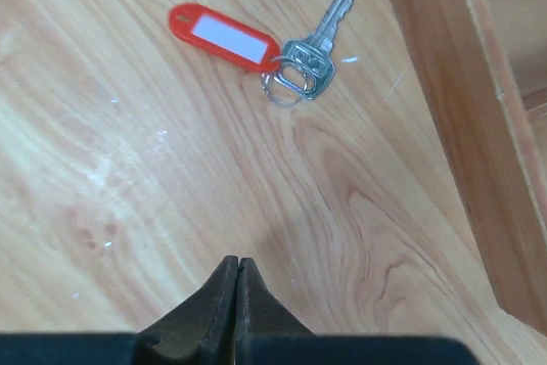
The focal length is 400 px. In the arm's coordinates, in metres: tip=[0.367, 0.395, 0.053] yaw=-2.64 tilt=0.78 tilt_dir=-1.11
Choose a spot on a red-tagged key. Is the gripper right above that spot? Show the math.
Red-tagged key: at (202, 28)
Going straight down, the gripper lands at: (238, 251)
Offset right in the picture ≈ -0.014 m
Offset up in the picture ≈ 0.095 m
Picture right, in the arm's axes = (cos(yaw), sin(yaw)) = (cos(-2.64), sin(-2.64)) = (-0.877, -0.481)
Picture up, in the arm's axes = (-sin(yaw), cos(yaw)) = (0.481, -0.877)
Move = offset right · picture right + offset up · picture up = -0.014 · (-0.877, -0.481) + 0.095 · (0.481, -0.877) = (0.058, -0.077) m
Target = tip + move = (0.367, 0.395) + (0.058, -0.077) = (0.425, 0.318) m
Distance to move = √(0.058² + (-0.077)²) = 0.096 m
Lined up (within 0.02 m)? 0.096 ≥ 0.02, so no
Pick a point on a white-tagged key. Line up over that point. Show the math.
White-tagged key: at (307, 56)
Going straight down, the gripper lands at: (238, 251)
Offset right in the picture ≈ 0.030 m
Offset up in the picture ≈ 0.085 m
Picture right, in the arm's axes = (cos(yaw), sin(yaw)) = (cos(-2.64), sin(-2.64)) = (-0.877, -0.481)
Picture up, in the arm's axes = (-sin(yaw), cos(yaw)) = (0.481, -0.877)
Move = offset right · picture right + offset up · picture up = 0.030 · (-0.877, -0.481) + 0.085 · (0.481, -0.877) = (0.015, -0.089) m
Target = tip + move = (0.367, 0.395) + (0.015, -0.089) = (0.382, 0.306) m
Distance to move = √(0.015² + (-0.089)²) = 0.090 m
Lined up to begin with (within 0.02 m)? 0.090 ≥ 0.02, so no
